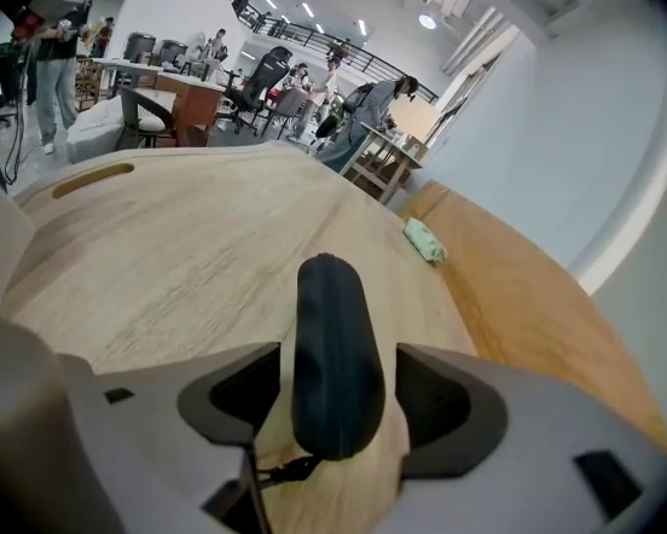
### distance from camera to point (486, 201)? Use a full sentence.
Relative to the camera, point (486, 201) sits at a depth of 613 millimeters.

### distance from camera to point (372, 154)? Use a full sentence.
Relative to the camera, point (372, 154) sits at a depth of 2030 millimeters.

### distance from camera to point (358, 234)? Use a full sentence.
Relative to the camera, point (358, 234) sits at a depth of 372 millimeters.

### distance from camera to point (393, 243)? Use a full sentence.
Relative to the camera, point (393, 243) sits at a depth of 459 millimeters.

### distance from camera to point (184, 222)? Use a full sentence.
Relative to the camera, point (184, 222) sits at a depth of 159 millimeters.

